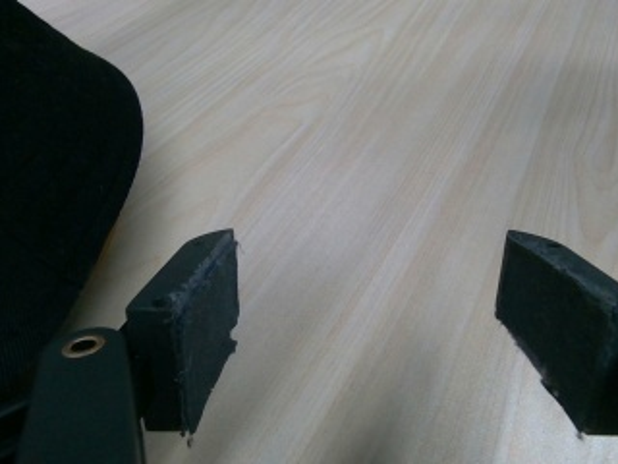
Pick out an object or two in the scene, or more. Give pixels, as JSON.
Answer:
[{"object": "brim", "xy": [10, 194]}]

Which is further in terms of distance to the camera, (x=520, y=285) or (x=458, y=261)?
(x=458, y=261)

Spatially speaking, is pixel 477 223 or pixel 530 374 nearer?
pixel 530 374

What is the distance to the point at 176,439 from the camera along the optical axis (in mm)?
144

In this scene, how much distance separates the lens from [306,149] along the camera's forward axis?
0.770 ft

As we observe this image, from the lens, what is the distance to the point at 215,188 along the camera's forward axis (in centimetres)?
21.9

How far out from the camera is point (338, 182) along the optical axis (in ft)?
0.710

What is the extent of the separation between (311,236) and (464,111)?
5.14 inches

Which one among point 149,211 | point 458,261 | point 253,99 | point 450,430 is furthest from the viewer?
point 253,99

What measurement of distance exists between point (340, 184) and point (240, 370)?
0.104 m

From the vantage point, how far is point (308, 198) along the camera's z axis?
0.211 metres

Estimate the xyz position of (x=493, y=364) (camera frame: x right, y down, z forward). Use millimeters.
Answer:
(68, 49, 151)

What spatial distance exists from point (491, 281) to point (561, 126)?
12.3cm

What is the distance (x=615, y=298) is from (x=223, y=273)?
7.5 centimetres

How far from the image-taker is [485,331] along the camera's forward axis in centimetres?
15.9

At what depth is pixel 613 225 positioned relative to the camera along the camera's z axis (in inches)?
7.35

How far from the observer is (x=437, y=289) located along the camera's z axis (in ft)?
0.567

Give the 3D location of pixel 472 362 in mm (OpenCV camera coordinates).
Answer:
(61, 48, 152)
